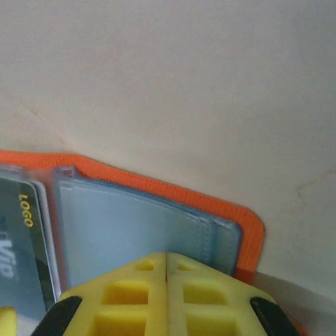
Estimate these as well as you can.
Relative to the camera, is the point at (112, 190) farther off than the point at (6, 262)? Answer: no
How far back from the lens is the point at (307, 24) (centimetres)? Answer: Estimated at 5.6cm.
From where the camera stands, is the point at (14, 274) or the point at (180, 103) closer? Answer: Going with the point at (180, 103).
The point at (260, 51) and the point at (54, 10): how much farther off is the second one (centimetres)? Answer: It's 2.4cm deeper.
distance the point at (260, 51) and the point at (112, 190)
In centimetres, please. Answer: About 6.3cm, straight-line.
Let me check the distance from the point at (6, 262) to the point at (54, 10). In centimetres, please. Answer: Close to 11.2cm.
